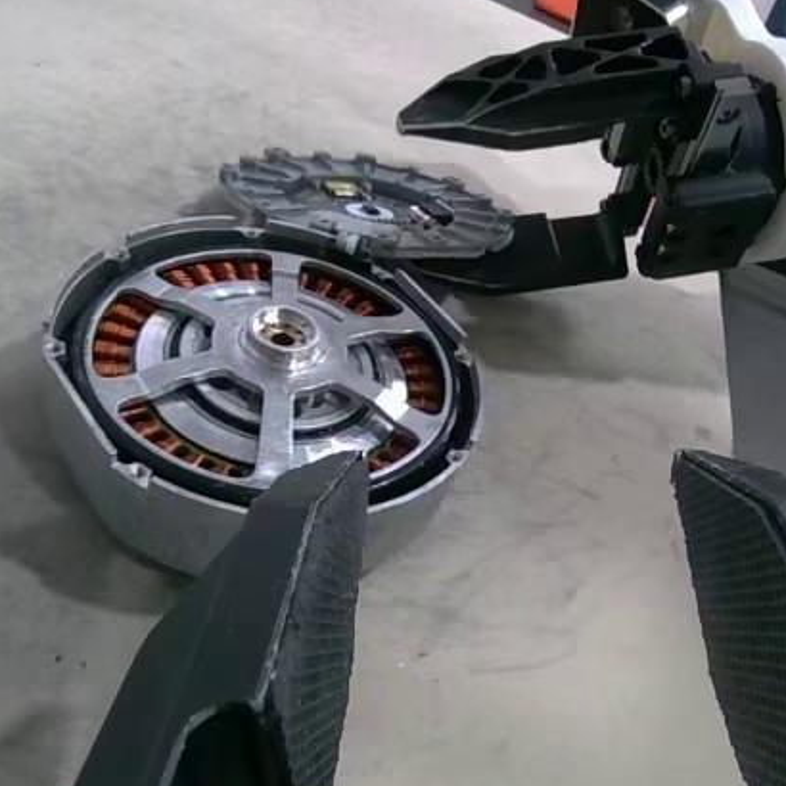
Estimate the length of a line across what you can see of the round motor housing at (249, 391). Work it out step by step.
True size ≈ 8.6 cm
Opposite edges: (49, 403), (476, 379)
Apparent size = √((476 − 49)² + (403 − 379)²) = 428 px
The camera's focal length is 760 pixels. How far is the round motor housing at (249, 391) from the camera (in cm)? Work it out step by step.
Depth = focal length × true size ÷ apparent size = 760 × 8.6 ÷ 428 = 15.3 cm
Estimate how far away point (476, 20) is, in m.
0.449
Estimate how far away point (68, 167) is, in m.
0.218
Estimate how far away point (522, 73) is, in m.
0.186
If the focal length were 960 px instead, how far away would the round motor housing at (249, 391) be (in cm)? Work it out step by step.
Depth = focal length × true size ÷ apparent size = 960 × 8.6 ÷ 428 = 19.3 cm
